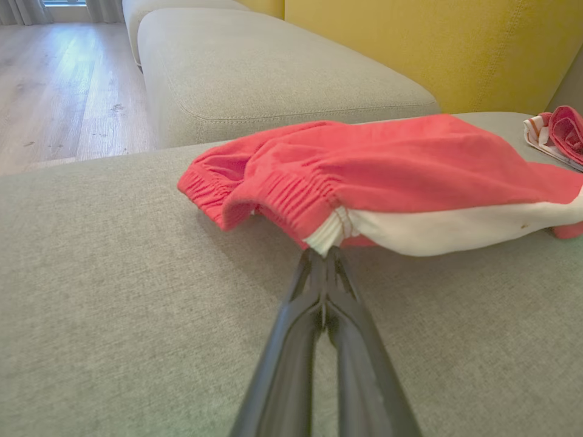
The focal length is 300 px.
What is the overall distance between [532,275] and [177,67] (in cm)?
66.3

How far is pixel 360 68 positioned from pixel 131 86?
1.30 meters

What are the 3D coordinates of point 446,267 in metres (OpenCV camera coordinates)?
(0.095, 0.030, 0.173)

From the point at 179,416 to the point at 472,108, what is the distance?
2.473ft

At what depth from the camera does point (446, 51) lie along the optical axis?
0.64m

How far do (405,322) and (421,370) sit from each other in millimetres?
24

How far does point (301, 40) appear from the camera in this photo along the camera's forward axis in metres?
0.83

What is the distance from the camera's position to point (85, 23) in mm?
2695

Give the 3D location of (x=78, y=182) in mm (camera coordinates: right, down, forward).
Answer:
(-166, -28, 247)

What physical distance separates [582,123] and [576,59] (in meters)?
0.58

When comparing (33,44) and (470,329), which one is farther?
(33,44)

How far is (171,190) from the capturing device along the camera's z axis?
23.1 centimetres

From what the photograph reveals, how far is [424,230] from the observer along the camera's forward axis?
0.11 m

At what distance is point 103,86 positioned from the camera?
4.935 feet

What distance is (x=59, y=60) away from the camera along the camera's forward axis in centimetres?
178.4

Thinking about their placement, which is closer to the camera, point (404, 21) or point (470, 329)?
point (470, 329)

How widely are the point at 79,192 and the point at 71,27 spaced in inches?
125.75

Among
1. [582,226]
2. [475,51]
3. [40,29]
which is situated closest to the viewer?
[582,226]

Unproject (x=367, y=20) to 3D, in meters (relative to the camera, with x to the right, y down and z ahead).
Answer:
(0.221, -0.582, 0.865)

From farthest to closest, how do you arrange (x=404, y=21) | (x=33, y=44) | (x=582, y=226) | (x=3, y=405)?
(x=33, y=44)
(x=404, y=21)
(x=582, y=226)
(x=3, y=405)

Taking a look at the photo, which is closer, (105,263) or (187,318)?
(187,318)

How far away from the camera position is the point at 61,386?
0.398ft

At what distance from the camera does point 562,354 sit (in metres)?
0.13
